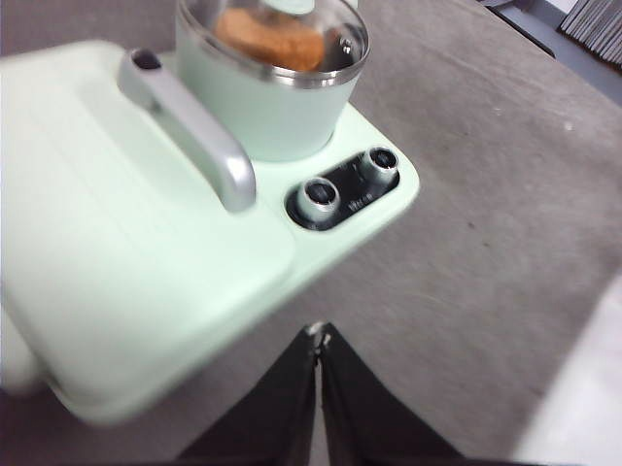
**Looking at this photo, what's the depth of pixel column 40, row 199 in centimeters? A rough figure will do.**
It's 28 cm away.

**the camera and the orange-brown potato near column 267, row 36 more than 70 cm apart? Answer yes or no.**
no

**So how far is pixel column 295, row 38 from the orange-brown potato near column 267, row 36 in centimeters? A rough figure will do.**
About 2 cm.

